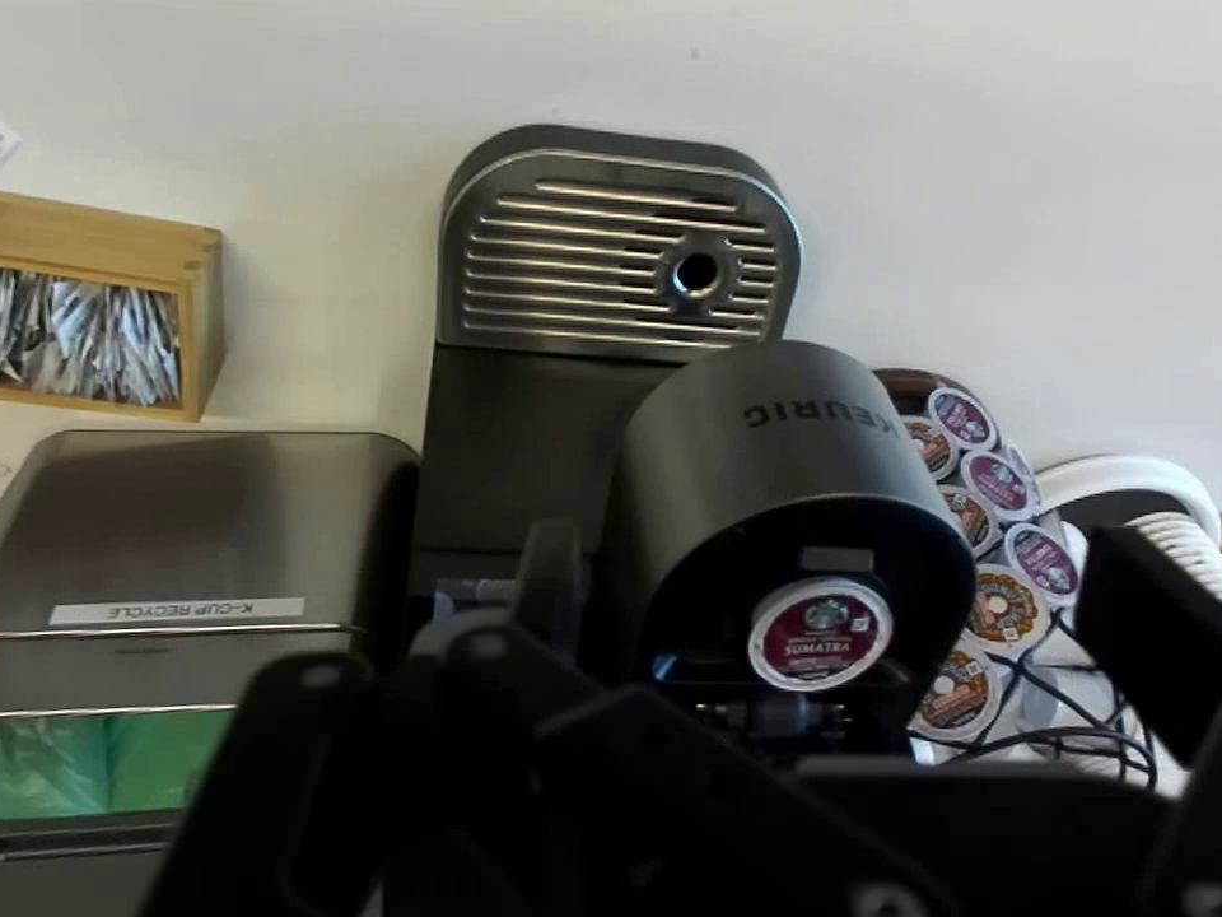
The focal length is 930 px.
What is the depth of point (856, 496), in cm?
29.2
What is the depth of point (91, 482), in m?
0.550
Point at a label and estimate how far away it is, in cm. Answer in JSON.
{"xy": [200, 609], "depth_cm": 48.0}
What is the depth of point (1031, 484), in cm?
59.3
